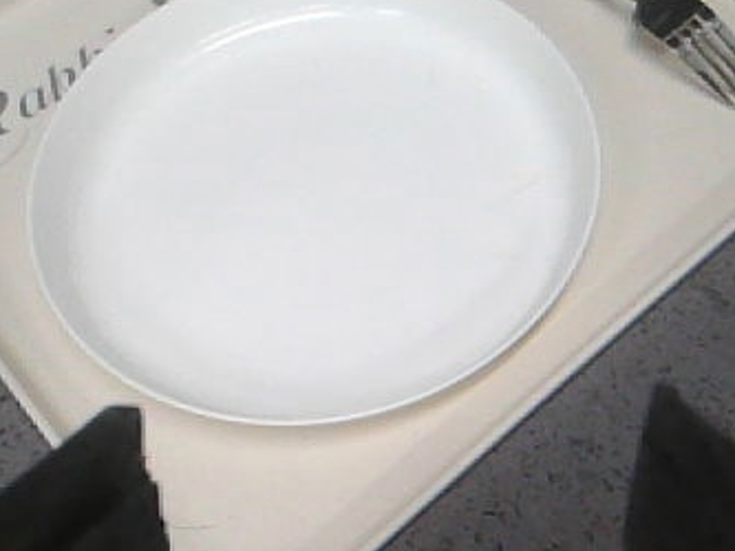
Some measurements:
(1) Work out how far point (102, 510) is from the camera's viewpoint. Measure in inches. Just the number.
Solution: 3.8
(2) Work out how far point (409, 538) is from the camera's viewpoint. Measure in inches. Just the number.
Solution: 11.8
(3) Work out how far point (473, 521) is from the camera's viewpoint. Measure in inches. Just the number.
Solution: 11.8
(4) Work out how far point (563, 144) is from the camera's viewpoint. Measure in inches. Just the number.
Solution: 14.0
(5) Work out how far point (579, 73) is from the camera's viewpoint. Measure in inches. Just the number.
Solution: 15.0
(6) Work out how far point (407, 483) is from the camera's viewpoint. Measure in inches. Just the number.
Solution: 12.1
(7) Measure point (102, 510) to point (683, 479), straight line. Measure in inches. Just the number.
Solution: 2.1
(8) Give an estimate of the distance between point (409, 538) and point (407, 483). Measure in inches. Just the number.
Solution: 0.6
